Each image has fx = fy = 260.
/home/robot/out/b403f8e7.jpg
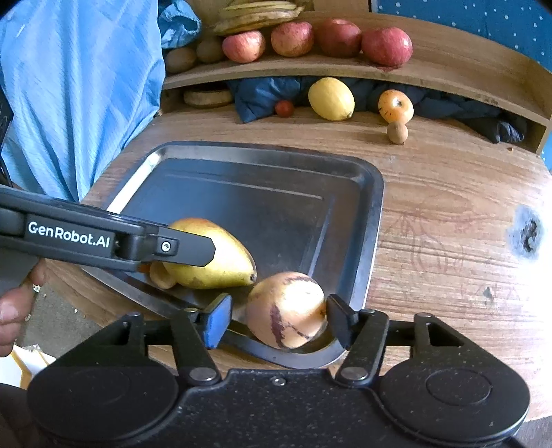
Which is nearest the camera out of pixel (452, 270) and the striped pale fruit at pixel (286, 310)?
The striped pale fruit at pixel (286, 310).
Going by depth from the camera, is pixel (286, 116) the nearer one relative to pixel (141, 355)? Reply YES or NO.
NO.
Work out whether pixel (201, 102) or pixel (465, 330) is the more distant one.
Pixel (201, 102).
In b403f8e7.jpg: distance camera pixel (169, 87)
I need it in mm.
About 359 millimetres.
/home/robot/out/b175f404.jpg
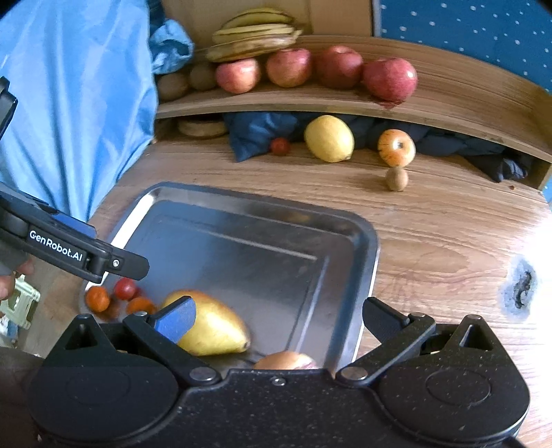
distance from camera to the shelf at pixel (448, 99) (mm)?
About 266 millimetres.
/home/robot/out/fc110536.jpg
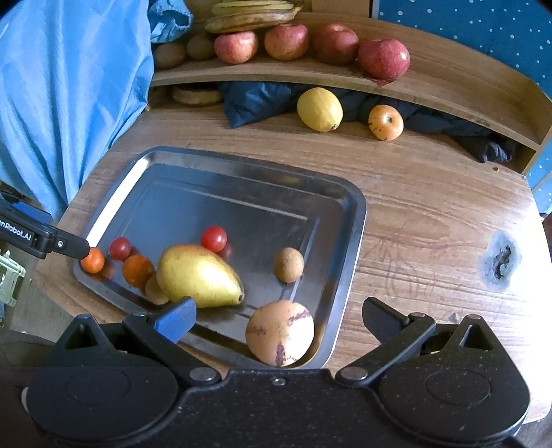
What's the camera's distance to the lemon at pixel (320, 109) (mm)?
About 280 millimetres.
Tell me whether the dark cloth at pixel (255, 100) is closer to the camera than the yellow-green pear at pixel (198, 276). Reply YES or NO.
NO.
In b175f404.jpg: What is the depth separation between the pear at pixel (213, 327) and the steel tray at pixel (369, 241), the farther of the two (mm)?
About 52 millimetres.
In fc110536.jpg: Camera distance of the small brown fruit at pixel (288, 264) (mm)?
About 207 millimetres.
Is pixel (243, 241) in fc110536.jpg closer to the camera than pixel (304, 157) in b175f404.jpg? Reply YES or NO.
YES.
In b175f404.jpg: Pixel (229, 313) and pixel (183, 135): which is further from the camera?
Pixel (183, 135).
